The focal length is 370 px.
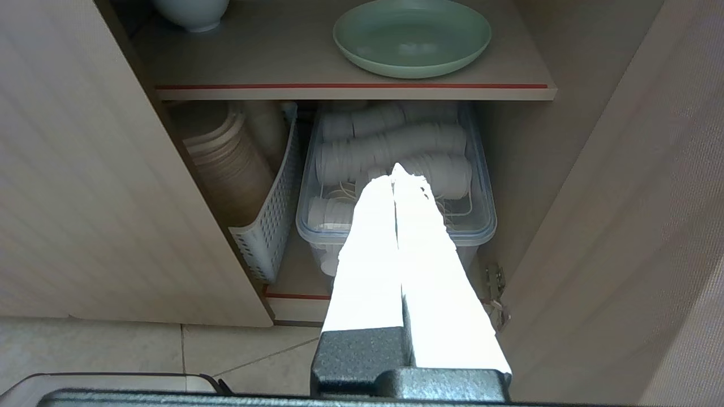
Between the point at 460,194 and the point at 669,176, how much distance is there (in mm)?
401

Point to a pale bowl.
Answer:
(189, 13)

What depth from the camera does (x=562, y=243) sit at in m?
0.411

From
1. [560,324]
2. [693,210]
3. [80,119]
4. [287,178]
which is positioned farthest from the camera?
[287,178]

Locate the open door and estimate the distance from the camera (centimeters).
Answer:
[633, 226], 29.6 centimeters

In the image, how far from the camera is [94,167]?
386 millimetres

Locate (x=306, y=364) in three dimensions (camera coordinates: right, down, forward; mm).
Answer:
(-116, 315, 722)

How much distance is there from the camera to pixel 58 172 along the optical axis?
393 mm

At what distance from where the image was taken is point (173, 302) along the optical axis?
2.127ft

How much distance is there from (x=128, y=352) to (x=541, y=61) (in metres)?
0.908

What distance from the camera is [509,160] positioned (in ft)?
1.877

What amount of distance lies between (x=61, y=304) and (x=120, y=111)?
575mm

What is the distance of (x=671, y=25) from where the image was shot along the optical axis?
0.253m

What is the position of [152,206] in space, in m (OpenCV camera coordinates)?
(-0.254, 0.000, 0.432)

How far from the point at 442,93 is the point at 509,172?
21.4 cm

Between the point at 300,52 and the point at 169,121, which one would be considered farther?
the point at 300,52

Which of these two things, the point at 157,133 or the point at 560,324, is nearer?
the point at 157,133

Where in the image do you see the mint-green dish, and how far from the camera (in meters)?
[412, 36], 0.522 meters

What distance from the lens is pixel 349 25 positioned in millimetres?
504

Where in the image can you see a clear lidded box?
(392, 143)

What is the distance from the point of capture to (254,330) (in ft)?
2.516
